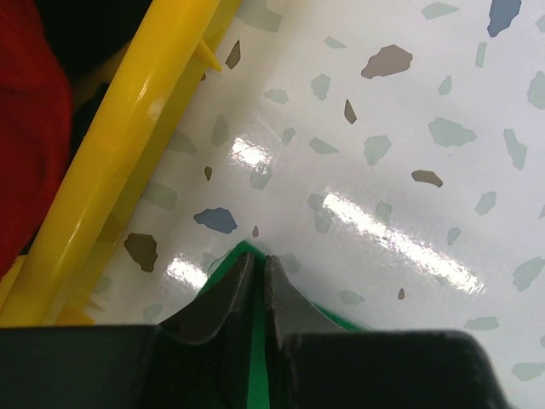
- The point at <30, 53> closer than the point at <490, 311>?
- Yes.
- How far from the camera would you say the point at <157, 135> is?
- Roughly 5.4 inches.
- is the point at <346, 205> behind the point at <75, 186> depth-wise
- Yes.
- Is the point at <46, 166> more distant from the camera than 2 inches?
- Yes.
- How far from the camera would you say the point at <440, 18> is?
- Roughly 5.6 inches.
- Straight-line distance, the point at <30, 53> to the point at <75, 186>?
- Roughly 1.3 inches.
